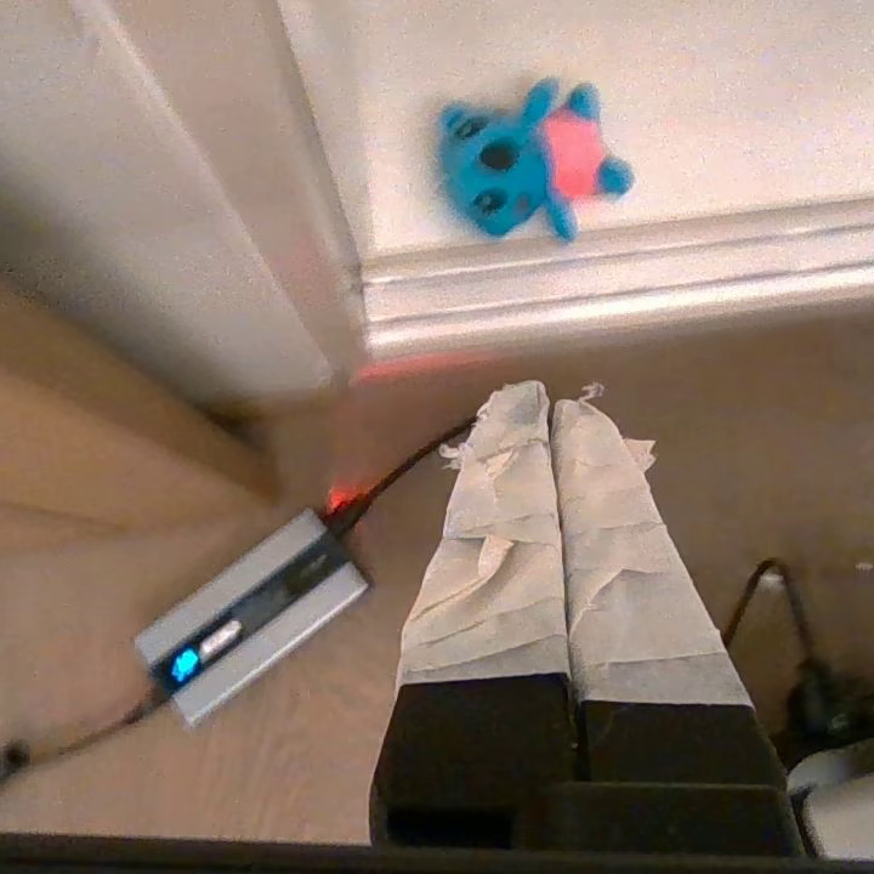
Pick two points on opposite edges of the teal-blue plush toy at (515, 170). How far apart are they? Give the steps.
Actual size ≈ 16.1 cm
Endpoints: (445, 189), (605, 147)
Apparent size = √((605 - 445)² + (189 - 147)²) = 165 px
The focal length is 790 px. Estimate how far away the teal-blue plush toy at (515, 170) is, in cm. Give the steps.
Depth = focal length · actual size / apparent size = 790 · 16.1 / 165 = 77.1 cm
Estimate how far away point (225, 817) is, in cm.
77.8
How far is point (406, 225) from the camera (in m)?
0.81
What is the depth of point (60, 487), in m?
0.58
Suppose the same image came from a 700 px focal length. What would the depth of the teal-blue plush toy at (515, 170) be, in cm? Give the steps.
Depth = focal length · actual size / apparent size = 700 · 16.1 / 165 = 68.3 cm
